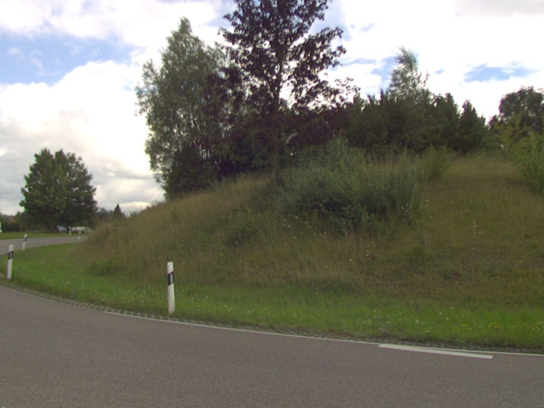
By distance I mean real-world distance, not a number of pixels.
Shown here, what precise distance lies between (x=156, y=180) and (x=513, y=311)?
2194 cm

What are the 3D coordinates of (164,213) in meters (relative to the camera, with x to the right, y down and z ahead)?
(-4.81, 0.42, 23.48)

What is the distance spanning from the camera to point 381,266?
13.9 m

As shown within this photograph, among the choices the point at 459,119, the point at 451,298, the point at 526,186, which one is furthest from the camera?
the point at 459,119

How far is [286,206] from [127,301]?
678 cm

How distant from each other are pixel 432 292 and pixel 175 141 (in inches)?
798

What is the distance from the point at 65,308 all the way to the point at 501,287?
32.0ft

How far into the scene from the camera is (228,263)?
51.2ft

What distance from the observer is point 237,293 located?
13866 mm

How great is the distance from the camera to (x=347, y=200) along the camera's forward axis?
15.8 meters

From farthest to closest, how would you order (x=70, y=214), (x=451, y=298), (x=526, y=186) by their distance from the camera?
(x=70, y=214)
(x=526, y=186)
(x=451, y=298)

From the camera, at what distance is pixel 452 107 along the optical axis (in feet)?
95.0

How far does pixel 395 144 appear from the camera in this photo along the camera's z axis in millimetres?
27717

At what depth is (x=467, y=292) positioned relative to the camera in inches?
490

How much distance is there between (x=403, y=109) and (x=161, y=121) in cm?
1255

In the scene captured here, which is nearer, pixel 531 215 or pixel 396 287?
pixel 396 287

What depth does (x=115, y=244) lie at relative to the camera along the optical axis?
21.9m

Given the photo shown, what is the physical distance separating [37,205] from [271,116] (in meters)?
52.7

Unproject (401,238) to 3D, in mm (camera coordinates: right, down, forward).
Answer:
(3507, 926, 14898)

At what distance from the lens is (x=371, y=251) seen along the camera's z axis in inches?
571

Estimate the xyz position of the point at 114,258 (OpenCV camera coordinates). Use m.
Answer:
(-5.49, 1.83, 18.09)

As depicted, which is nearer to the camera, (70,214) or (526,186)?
(526,186)

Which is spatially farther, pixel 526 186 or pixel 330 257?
pixel 526 186
